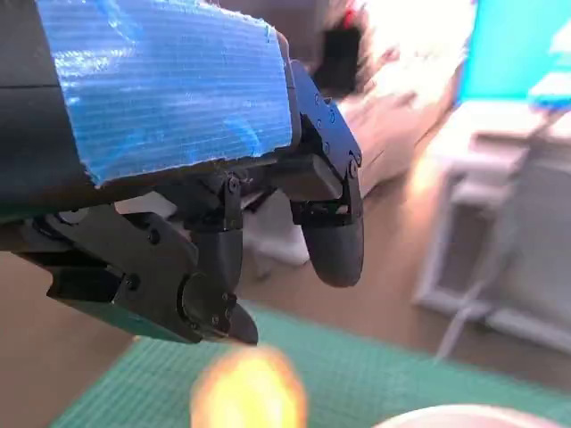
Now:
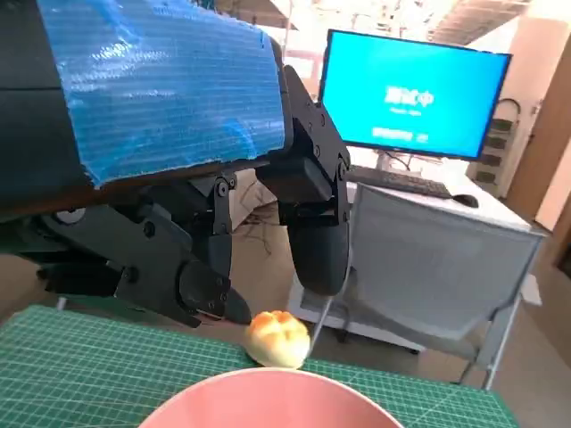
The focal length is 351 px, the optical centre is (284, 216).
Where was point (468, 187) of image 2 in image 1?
out of view
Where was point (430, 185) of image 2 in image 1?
out of view
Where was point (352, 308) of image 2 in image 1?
[505, 300]
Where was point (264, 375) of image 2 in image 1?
[468, 416]
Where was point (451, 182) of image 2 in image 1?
out of view
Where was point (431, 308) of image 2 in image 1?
out of view
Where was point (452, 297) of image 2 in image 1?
out of view
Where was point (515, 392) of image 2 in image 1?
out of view
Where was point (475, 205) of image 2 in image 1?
out of view
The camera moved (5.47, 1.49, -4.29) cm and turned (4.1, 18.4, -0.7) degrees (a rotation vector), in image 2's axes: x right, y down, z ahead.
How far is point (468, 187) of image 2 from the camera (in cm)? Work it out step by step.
Same point in image 1: out of view, so can't triangulate
Estimated depth: about 129.8 cm
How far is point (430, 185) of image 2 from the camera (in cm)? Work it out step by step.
Same point in image 1: out of view, so can't triangulate
Estimated depth: about 118.5 cm
